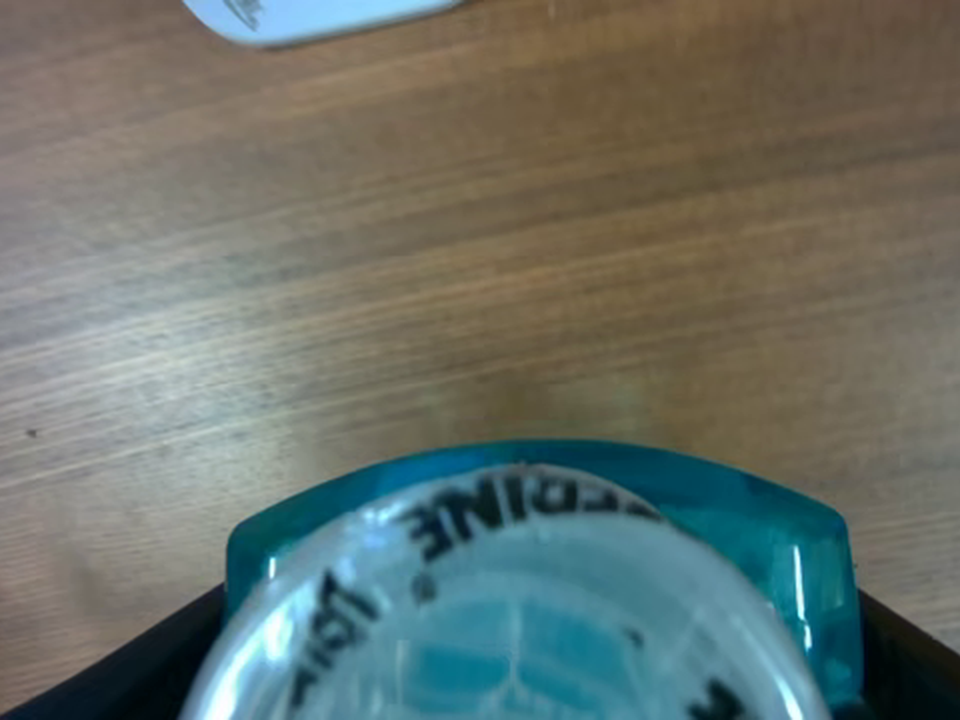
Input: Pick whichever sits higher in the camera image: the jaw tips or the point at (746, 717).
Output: In the camera image, the jaw tips appear higher than the point at (746, 717).
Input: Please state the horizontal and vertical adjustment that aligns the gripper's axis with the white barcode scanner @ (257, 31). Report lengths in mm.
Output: Move the gripper 91 mm to the left and 81 mm up.
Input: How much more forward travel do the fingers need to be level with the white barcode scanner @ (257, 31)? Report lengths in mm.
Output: Roughly 157 mm ahead of the tips.
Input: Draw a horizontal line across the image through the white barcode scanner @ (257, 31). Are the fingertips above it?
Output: No.
